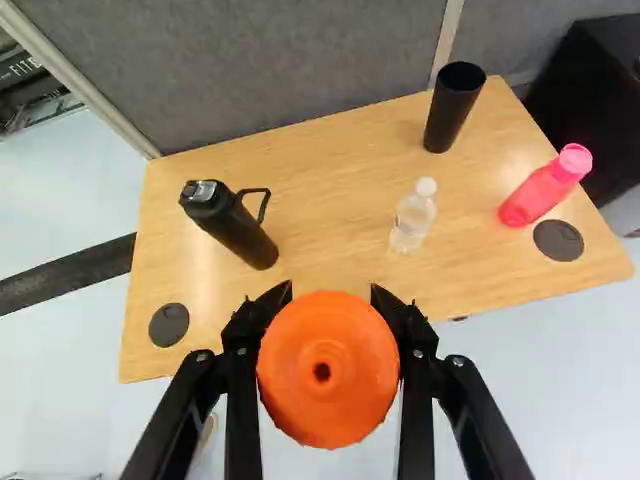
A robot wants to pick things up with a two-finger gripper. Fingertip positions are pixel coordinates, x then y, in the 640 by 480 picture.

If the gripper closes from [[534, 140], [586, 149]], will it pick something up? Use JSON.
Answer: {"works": false, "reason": "misses"}

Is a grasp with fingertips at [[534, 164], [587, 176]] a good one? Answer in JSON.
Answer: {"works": true}

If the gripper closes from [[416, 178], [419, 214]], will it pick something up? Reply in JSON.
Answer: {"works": true}

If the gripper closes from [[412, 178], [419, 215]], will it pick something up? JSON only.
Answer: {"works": true}

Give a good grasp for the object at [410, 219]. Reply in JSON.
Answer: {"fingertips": [[409, 179], [440, 211]]}

